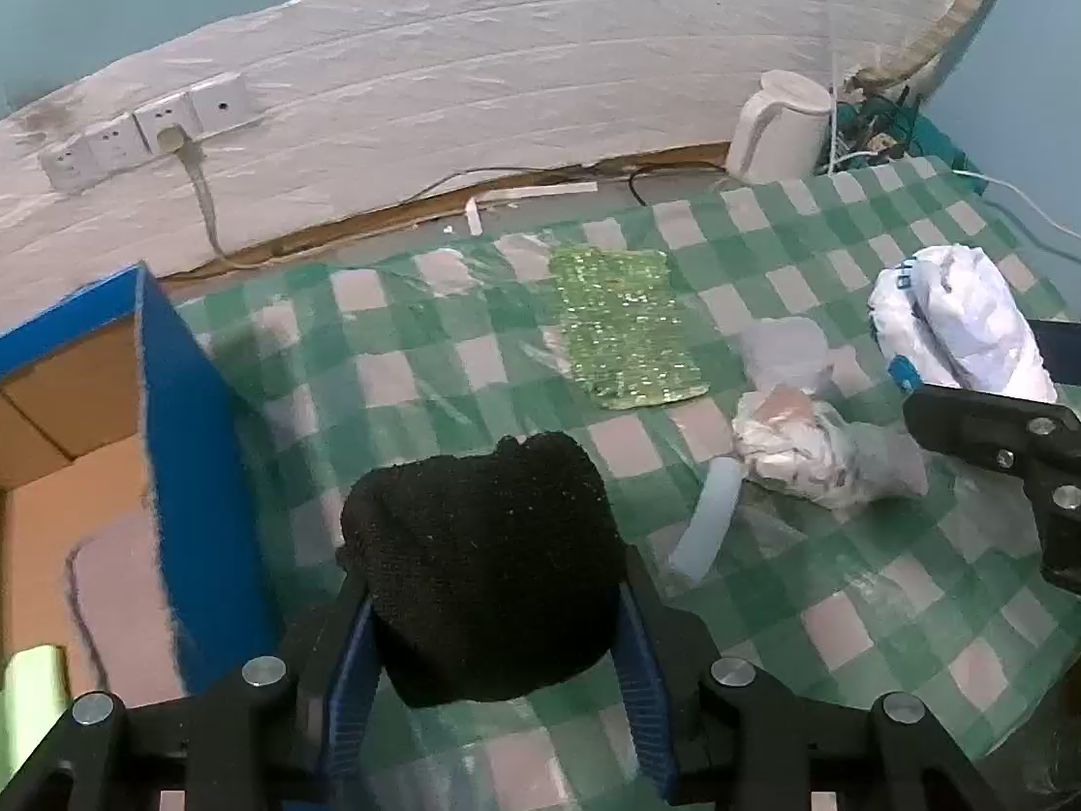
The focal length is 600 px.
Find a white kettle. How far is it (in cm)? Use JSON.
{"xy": [780, 133], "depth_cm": 74.4}
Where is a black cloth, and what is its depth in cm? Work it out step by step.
Pixel: (489, 566)
Edge pixels: (371, 601), (621, 541)
Apparent span = √((621 − 371)² + (601 − 541)²) = 257 px
Actual span ≈ 4.6 cm
Distance from the camera = focal length × actual span ÷ apparent span = 600 × 4.6 ÷ 257 = 10.7 cm
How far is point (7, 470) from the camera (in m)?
0.294
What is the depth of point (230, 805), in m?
0.049
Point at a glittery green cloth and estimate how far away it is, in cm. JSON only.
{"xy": [624, 334], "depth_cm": 33.1}
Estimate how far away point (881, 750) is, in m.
0.054
